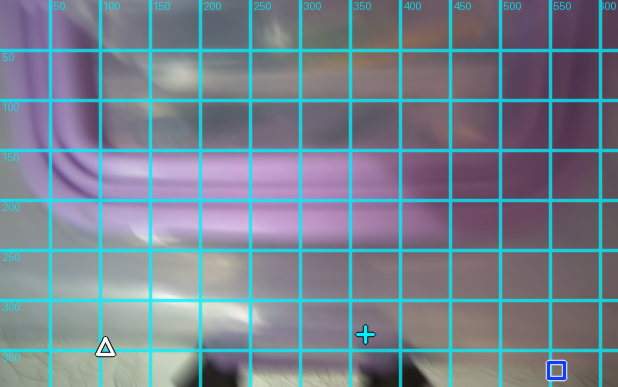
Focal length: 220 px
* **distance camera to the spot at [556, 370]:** 150 mm
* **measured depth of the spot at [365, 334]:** 82 mm
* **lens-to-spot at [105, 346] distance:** 179 mm
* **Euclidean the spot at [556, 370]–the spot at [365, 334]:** 178 mm
